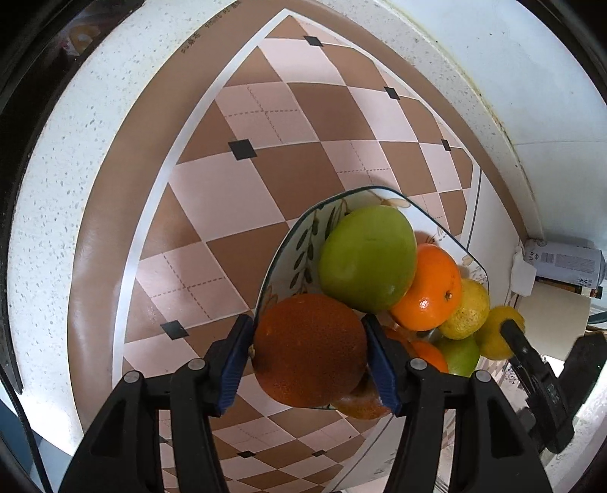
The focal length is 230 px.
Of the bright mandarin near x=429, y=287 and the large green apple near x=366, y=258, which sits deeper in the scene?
bright mandarin
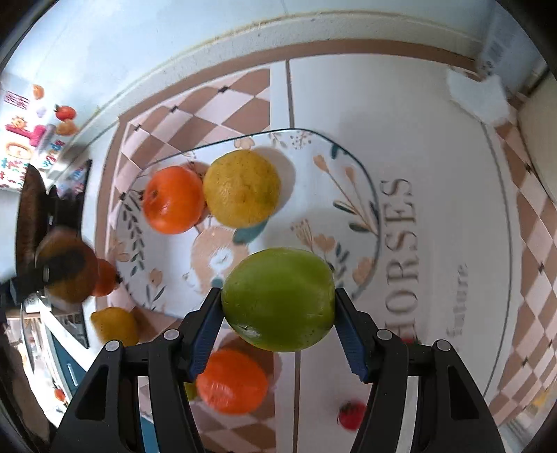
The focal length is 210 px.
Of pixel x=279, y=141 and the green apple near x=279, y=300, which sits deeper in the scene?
pixel x=279, y=141
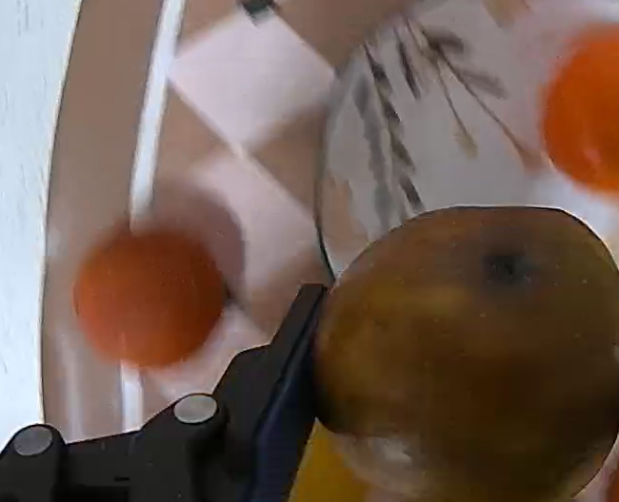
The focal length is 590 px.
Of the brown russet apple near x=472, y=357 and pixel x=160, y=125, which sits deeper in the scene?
pixel x=160, y=125
